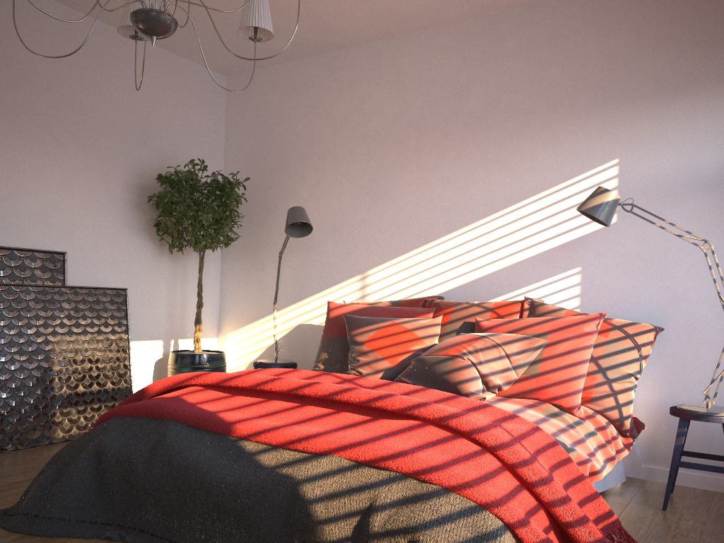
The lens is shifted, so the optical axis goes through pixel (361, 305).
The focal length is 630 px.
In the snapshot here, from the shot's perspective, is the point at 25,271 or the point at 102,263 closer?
the point at 25,271

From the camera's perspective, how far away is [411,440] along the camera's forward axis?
2.07 metres

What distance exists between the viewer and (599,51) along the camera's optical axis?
3.78m

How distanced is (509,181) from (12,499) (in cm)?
331

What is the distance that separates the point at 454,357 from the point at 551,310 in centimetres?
86

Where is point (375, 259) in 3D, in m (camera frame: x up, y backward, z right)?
(0.35, -4.63, 0.10)

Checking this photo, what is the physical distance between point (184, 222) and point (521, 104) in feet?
8.09

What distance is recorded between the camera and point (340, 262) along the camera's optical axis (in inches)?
189

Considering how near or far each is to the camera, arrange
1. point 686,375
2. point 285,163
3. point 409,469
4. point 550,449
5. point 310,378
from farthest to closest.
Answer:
point 285,163 → point 686,375 → point 310,378 → point 550,449 → point 409,469

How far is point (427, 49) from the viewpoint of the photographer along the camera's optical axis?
4419mm

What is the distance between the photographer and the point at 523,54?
4039mm

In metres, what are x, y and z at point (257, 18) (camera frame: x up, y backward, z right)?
(1.25, -2.71, -0.45)

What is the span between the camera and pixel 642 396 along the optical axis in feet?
11.9

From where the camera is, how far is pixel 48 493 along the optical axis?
8.44ft

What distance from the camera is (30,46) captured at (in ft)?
13.3

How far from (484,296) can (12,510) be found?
9.51 feet

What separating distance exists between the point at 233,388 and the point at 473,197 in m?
2.24

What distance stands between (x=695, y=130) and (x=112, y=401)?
404cm

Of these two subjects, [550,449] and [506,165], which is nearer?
[550,449]

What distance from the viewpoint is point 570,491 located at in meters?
2.13

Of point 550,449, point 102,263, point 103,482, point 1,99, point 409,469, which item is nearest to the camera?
point 409,469

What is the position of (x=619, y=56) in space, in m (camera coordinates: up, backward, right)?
(1.48, -3.72, 1.53)

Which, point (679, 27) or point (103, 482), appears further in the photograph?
point (679, 27)
